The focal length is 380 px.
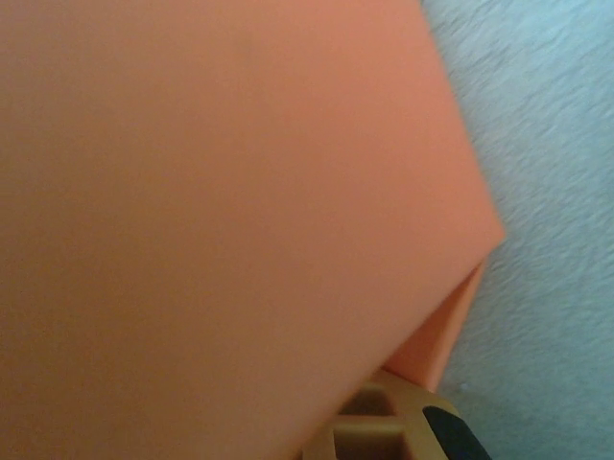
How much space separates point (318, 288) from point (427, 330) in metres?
0.028

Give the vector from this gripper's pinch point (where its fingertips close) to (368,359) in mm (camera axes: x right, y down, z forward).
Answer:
(8, -15, -40)

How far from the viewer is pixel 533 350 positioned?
0.197ft

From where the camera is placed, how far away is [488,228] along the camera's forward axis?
0.199ft

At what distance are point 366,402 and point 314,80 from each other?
0.058 meters

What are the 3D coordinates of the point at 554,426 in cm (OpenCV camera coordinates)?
(4.0, 3.2, 6.1)

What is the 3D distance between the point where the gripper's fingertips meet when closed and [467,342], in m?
0.041

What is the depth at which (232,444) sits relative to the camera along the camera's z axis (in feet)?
0.153

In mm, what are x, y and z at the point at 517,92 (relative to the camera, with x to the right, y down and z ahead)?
(30, -19, 54)

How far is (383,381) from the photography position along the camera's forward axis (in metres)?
0.072

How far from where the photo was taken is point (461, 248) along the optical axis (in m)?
0.062

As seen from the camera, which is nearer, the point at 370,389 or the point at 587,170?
the point at 587,170

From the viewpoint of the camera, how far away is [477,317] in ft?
0.213

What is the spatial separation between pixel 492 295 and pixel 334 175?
0.111 feet

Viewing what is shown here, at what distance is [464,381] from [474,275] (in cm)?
2.2

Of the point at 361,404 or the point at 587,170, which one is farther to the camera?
the point at 361,404

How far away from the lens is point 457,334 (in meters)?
0.066

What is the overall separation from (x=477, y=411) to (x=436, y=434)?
0.68 inches

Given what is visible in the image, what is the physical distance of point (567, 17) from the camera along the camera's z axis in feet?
0.158

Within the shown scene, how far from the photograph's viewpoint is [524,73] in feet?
0.172

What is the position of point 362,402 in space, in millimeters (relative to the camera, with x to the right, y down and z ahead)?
(11, 33, 72)
